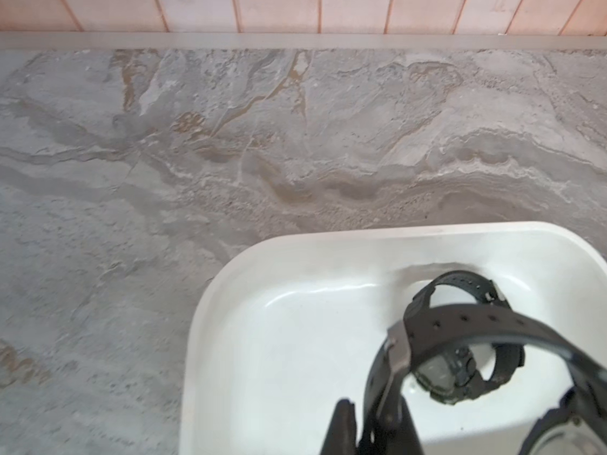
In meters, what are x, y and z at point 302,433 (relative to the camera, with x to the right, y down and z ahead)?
(0.002, 0.114, 0.225)

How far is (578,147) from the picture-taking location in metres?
0.286

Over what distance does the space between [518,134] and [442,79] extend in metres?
0.085

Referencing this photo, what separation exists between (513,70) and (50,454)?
1.421 ft

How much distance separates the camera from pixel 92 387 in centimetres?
24.5

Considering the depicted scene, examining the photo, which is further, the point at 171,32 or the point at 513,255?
the point at 171,32

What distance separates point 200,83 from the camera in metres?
0.313

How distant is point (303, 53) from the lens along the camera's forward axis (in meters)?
0.324

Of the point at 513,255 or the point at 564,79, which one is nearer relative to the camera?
the point at 513,255

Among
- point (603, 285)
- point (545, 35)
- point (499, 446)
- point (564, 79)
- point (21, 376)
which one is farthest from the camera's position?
point (545, 35)

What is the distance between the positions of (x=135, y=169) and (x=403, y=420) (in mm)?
263

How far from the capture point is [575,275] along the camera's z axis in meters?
0.196

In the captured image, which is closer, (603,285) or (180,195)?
(603,285)

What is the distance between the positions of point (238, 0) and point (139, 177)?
166 mm

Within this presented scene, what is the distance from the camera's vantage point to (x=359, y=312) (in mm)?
242

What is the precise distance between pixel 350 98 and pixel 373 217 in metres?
0.104

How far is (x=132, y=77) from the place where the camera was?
12.45 inches

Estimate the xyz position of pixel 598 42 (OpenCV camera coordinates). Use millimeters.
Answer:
(317, -188, 329)

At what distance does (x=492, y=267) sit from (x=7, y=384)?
0.296m

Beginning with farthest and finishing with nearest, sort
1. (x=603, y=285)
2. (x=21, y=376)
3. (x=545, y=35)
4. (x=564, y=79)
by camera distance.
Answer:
(x=545, y=35), (x=564, y=79), (x=21, y=376), (x=603, y=285)

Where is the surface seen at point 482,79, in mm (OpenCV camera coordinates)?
(170, -132, 313)

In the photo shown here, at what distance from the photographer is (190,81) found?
0.314 m

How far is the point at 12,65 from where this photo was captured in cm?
32.2
